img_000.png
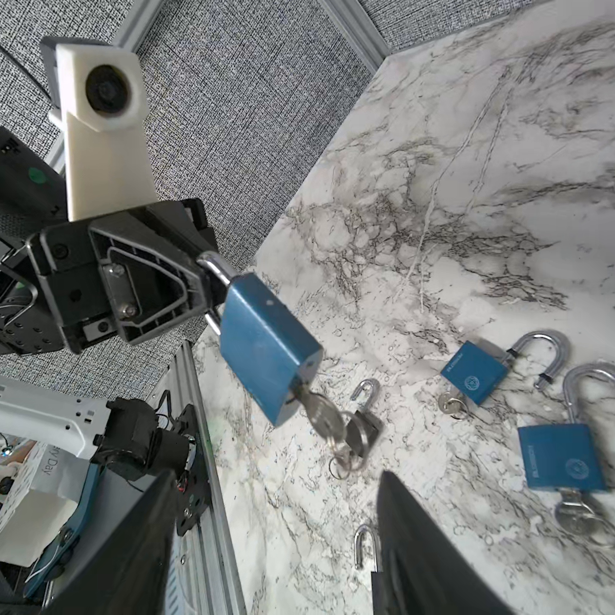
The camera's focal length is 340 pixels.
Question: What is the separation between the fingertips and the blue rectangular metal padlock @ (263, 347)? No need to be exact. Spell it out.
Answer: four centimetres

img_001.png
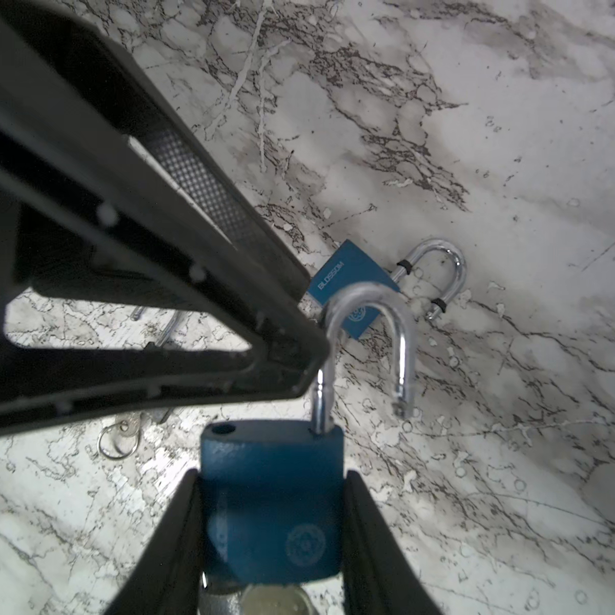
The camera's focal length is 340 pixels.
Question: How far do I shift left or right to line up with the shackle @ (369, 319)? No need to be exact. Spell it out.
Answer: right: five centimetres

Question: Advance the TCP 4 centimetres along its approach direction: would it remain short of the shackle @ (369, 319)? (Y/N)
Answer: Y

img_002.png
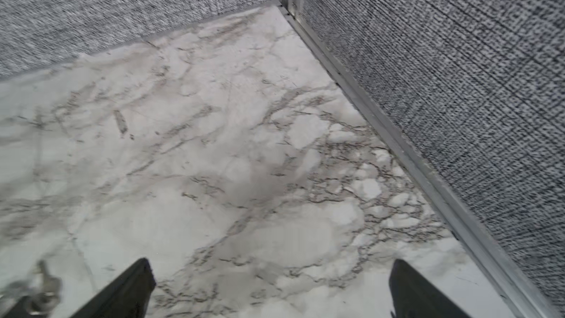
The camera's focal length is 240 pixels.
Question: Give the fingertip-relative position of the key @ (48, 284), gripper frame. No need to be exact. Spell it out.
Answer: left: twenty centimetres / down: twelve centimetres / forward: eight centimetres

